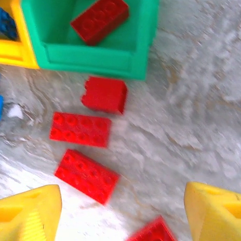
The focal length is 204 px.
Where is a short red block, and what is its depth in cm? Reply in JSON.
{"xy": [105, 94], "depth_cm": 20.7}
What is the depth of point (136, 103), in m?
0.232
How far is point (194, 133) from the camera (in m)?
0.216
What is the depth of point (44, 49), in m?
0.209
